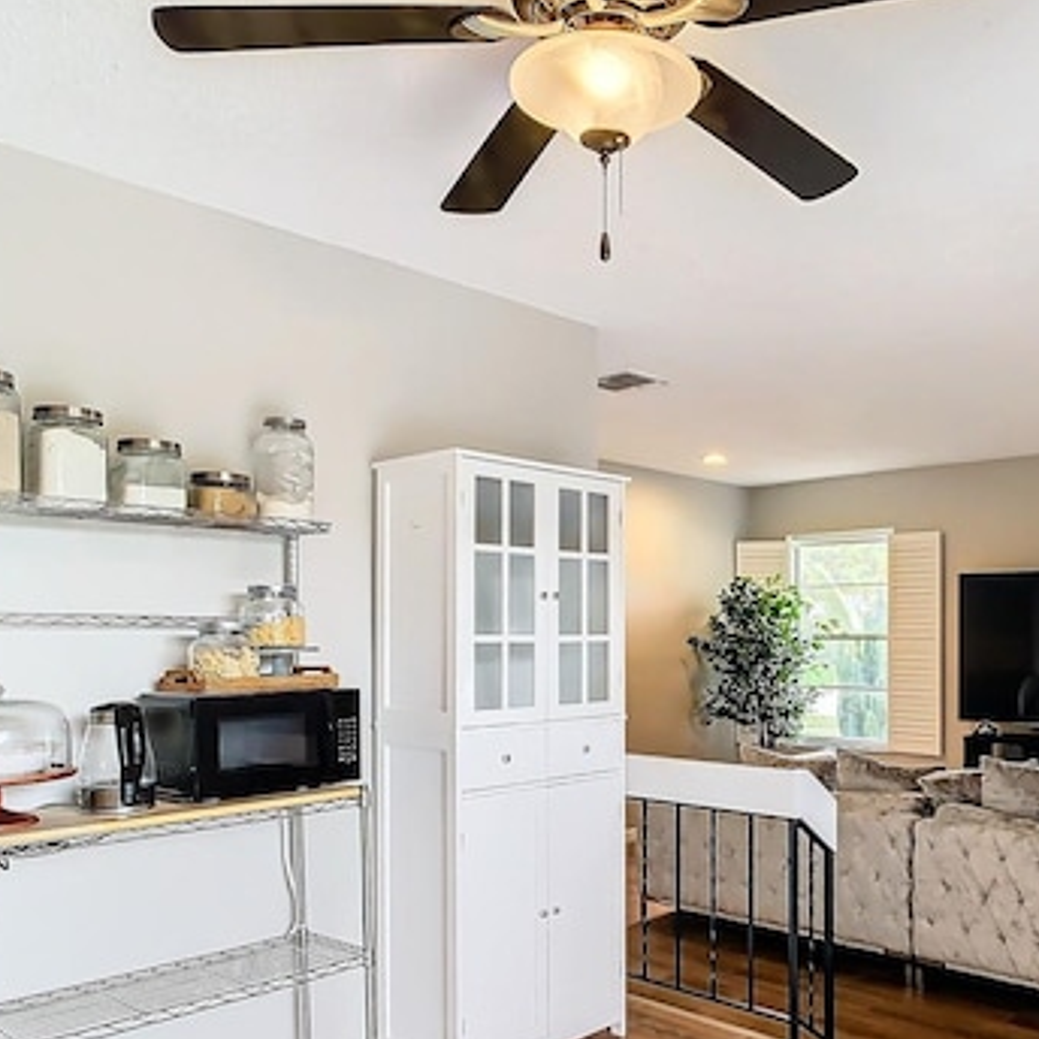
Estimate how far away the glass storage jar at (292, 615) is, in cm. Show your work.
Endpoints: (292, 584), (295, 647)
Actual span: about 18.2 cm
Span in pixels = sqrt((295 - 292)^2 + (647 - 584)^2) = 63 px
Focal length: about 1100 px
Depth = focal length * actual span / span in pixels = 1100 * 18.2 / 63 = 317.8 cm
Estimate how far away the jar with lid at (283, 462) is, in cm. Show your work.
Endpoints: (282, 415), (282, 521)
Actual span: about 30.1 cm
Span in pixels = 521 - 415 = 106 px
Depth = focal length * actual span / span in pixels = 1100 * 30.1 / 106 = 312.4 cm
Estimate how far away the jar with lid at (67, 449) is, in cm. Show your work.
Endpoints: (67, 404), (67, 505)
Actual span: about 24.3 cm
Span in pixels = 505 - 404 = 101 px
Depth = focal length * actual span / span in pixels = 1100 * 24.3 / 101 = 264.7 cm
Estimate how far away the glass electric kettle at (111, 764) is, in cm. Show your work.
Endpoints: (118, 701), (118, 812)
Actual span: about 27.5 cm
Span in pixels = 812 - 701 = 111 px
Depth = focal length * actual span / span in pixels = 1100 * 27.5 / 111 = 272.5 cm
